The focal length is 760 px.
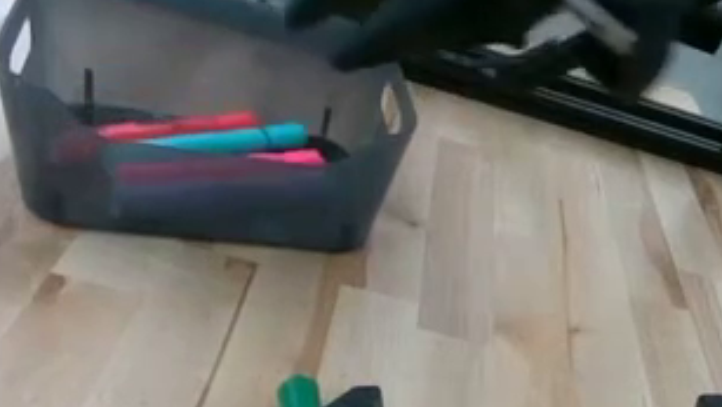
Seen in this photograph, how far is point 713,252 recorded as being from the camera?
1.752 ft

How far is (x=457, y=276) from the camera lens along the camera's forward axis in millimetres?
442

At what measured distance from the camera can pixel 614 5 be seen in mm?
260

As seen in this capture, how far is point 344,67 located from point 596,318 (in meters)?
0.238

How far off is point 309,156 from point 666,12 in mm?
250

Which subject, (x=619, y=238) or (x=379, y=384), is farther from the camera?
(x=619, y=238)

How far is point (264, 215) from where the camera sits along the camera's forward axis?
41.5cm

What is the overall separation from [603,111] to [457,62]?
13.4 centimetres

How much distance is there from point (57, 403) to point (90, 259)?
90mm

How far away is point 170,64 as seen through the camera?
19.68 inches

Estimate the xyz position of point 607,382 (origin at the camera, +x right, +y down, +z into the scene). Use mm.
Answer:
(134, 96, 392)

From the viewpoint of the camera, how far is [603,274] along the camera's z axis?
1.571ft

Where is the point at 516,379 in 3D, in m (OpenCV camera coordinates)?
(0.080, 0.091, 0.380)

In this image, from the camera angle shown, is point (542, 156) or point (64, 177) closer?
point (64, 177)

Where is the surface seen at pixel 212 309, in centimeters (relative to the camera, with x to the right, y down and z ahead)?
(-7.0, 5.2, 37.9)

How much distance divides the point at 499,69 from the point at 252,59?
9.01 inches

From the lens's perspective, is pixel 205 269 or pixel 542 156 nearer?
pixel 205 269

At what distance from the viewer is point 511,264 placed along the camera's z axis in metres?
0.464

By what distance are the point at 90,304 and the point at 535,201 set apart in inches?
11.86

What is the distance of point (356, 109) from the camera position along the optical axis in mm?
510

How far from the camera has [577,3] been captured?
0.275 m
